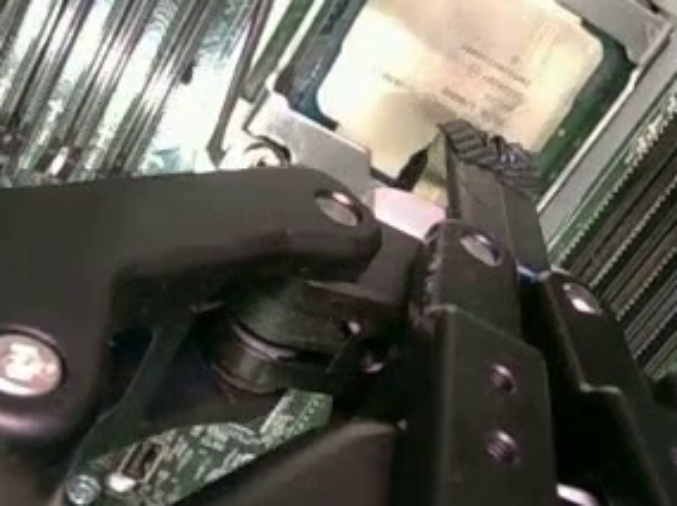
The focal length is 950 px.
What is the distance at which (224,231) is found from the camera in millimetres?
98

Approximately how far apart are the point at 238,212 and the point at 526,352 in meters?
0.034

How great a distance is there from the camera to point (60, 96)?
182 millimetres

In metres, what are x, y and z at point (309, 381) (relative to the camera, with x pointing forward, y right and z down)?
(0.112, -0.003, 0.015)

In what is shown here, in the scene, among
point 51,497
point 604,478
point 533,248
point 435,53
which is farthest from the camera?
point 435,53

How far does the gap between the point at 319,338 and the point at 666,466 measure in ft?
0.138

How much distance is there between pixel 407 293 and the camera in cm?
11.8

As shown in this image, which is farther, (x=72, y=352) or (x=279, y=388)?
(x=279, y=388)

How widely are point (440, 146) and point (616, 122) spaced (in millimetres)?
47

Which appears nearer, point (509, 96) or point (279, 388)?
point (279, 388)

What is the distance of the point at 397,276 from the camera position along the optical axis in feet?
0.393

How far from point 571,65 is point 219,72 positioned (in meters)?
0.066

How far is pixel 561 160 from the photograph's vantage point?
0.611ft

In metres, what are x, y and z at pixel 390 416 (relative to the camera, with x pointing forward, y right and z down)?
(0.094, 0.005, 0.016)

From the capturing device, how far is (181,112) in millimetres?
185

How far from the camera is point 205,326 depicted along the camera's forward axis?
109mm

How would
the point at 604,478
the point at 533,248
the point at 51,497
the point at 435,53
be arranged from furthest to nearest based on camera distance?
the point at 435,53 > the point at 533,248 > the point at 604,478 > the point at 51,497

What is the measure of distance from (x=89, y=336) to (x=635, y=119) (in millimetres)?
139

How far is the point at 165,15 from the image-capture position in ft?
0.573

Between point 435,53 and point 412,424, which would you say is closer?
point 412,424

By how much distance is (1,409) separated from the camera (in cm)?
6.5

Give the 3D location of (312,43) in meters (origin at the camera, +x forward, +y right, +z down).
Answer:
(0.175, -0.005, -0.039)

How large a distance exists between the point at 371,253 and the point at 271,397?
21 mm
